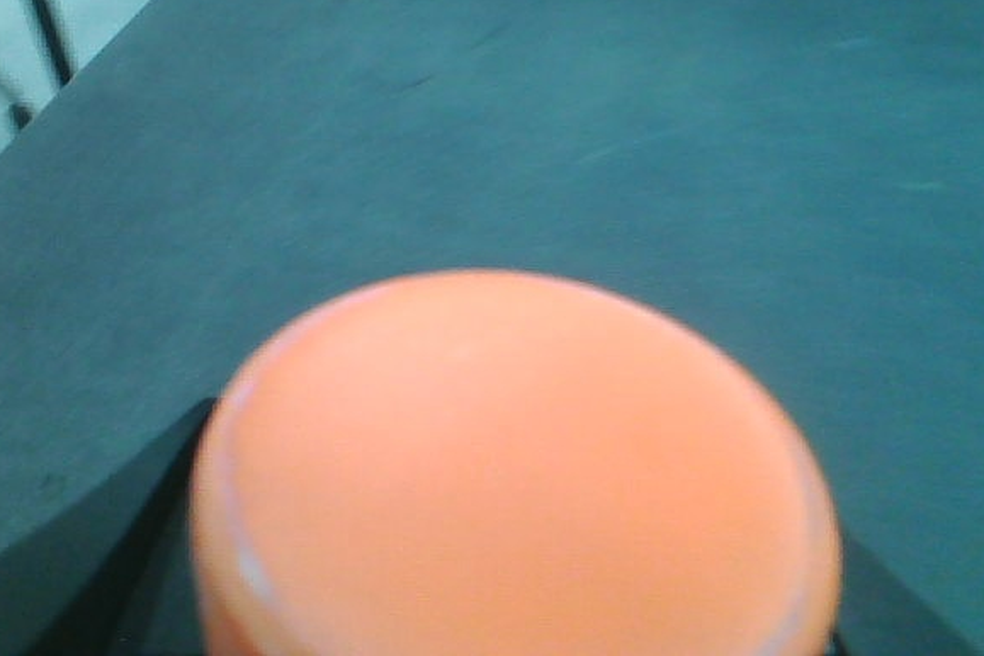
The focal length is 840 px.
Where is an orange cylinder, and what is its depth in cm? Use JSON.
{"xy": [464, 461], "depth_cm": 8.4}
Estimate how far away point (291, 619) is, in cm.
6.8
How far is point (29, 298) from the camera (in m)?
0.326
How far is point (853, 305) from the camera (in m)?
0.330
